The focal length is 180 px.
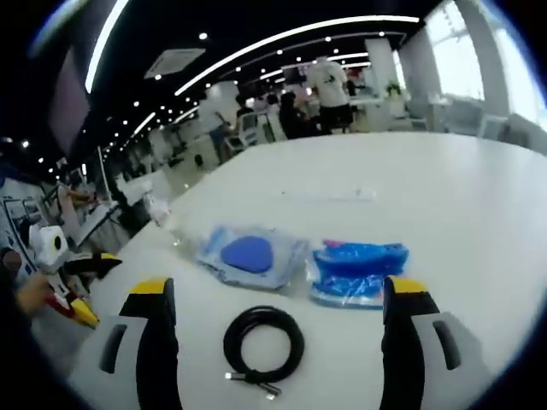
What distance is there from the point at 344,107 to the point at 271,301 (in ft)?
8.267

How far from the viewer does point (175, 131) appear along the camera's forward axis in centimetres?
432.0

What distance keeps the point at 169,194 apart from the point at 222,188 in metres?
1.580

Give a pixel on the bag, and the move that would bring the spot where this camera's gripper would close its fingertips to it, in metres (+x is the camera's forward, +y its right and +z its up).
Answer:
(249,253), offset (0.179, -0.059, -0.035)

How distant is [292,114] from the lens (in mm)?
2260

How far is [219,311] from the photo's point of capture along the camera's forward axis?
0.227 meters

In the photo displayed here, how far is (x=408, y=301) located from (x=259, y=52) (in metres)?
5.603

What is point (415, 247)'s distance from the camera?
0.216 m

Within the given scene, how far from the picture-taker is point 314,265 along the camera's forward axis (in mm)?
241

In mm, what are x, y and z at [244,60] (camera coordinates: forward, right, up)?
(3850, -922, 3955)

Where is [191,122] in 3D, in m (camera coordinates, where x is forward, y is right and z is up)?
(4.456, -2.457, 2.291)

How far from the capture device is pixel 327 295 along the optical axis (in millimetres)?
202

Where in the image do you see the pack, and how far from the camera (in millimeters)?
(359, 269), 205 millimeters

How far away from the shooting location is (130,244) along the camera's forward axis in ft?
1.598

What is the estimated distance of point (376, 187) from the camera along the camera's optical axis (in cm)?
38.2

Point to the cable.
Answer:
[263,342]

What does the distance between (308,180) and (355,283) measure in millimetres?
348

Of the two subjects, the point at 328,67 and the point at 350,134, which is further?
the point at 328,67

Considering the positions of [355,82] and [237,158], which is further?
[355,82]
